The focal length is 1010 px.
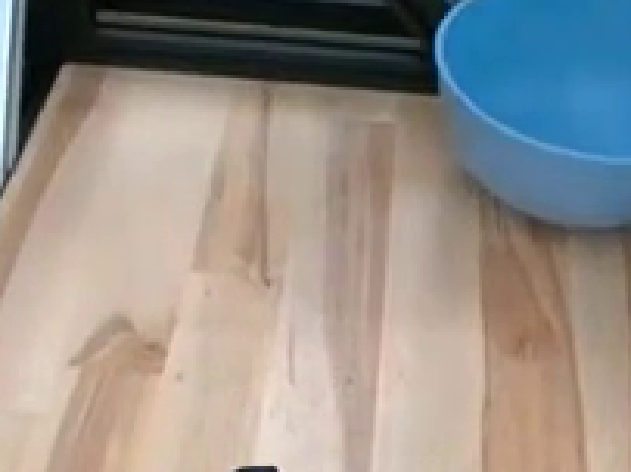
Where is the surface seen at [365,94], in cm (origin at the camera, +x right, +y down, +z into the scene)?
(2.9, -7.8, 57.7)

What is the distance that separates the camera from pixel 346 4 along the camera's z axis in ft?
1.968

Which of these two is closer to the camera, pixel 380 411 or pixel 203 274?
pixel 380 411

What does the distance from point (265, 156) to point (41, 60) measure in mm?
142

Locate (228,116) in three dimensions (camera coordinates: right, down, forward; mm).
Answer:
(-45, -63, 559)

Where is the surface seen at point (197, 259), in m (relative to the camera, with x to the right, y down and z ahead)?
(-0.053, 0.011, 0.478)

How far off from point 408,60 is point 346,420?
0.241 m

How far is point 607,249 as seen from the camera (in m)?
0.488

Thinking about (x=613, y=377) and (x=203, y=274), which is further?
(x=203, y=274)

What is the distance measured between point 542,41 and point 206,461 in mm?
281

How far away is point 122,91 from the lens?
57.3 cm

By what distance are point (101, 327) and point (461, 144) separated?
0.185 meters

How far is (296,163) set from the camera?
532mm

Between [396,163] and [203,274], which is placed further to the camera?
[396,163]

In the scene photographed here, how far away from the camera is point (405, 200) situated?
513mm

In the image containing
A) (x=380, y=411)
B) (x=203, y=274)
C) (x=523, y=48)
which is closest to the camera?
(x=380, y=411)

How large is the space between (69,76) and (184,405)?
242 mm

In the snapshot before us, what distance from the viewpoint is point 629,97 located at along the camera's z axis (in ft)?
1.732

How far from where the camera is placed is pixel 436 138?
1.806ft

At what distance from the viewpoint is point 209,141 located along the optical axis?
54.3 centimetres

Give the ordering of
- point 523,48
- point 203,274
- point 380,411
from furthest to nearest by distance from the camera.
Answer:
1. point 523,48
2. point 203,274
3. point 380,411

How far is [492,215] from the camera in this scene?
1.660 ft

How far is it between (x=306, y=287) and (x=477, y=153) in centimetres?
10.0
